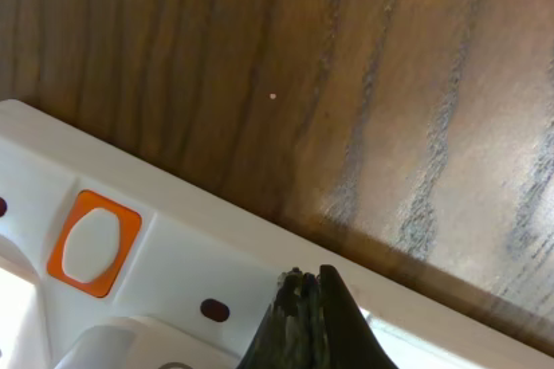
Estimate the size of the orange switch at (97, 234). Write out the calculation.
True size ≈ 2.2 cm
Endpoints: (72, 286), (114, 202)
Size in the image = √((114 - 72)² + (286 - 202)²) = 94 px
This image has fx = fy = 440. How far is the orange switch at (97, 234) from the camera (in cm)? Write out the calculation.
Depth = focal length · true size / size in the image = 440 · 2.2 / 94 = 10.3 cm
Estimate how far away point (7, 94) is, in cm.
11.1
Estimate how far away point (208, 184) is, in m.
0.112
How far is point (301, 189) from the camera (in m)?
0.109
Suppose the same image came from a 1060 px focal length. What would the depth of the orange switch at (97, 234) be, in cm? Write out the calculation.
Depth = focal length · true size / size in the image = 1060 · 2.2 / 94 = 24.8 cm
